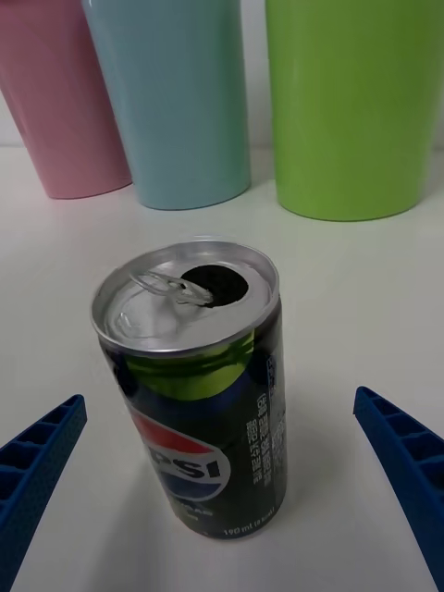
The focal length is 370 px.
<question>Q: distance between point [371, 362] and point [179, 547]? Use millimeters. A rough figure will do. Format: JSON</question>
<answer>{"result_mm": 132}</answer>
<question>Work out how far point [350, 511] is from point [335, 277]. Use millimeters. A rough figure will do. Format: JSON</question>
<answer>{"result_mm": 169}</answer>
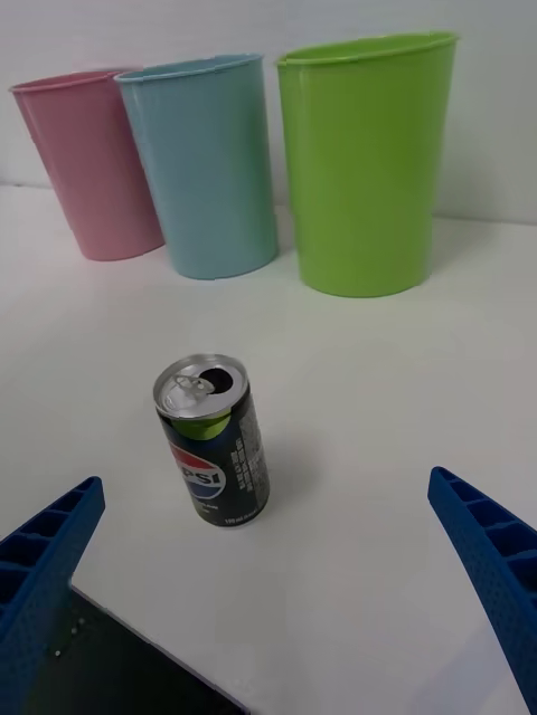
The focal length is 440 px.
<question>Q: distance between point [91, 120] and point [433, 493]? Use millimeters. A rough figure will do. Format: JSON</question>
<answer>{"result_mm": 572}</answer>
<question>Work out how far point [178, 19] is from point [47, 141]. Use millimeters. A rough figure will do. Format: JSON</question>
<answer>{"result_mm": 278}</answer>
